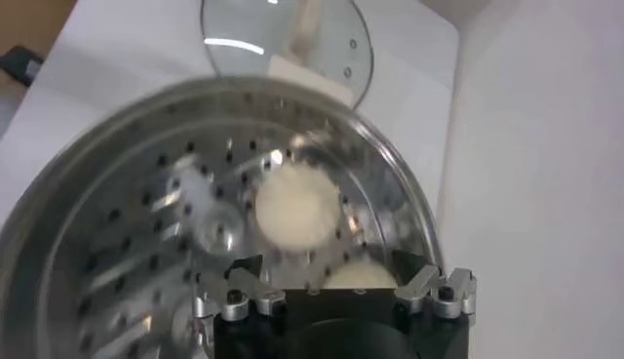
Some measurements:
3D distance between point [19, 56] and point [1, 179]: 96.5cm.
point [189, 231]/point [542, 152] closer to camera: Point [189, 231].
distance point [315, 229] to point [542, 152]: 40.3cm.
